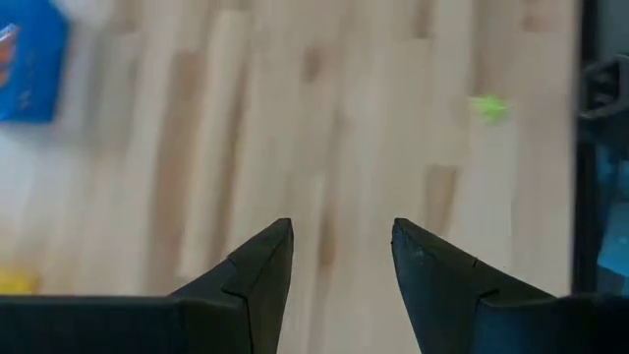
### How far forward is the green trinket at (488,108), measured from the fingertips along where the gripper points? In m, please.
0.213

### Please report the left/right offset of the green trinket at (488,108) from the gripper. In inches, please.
right by 6.1

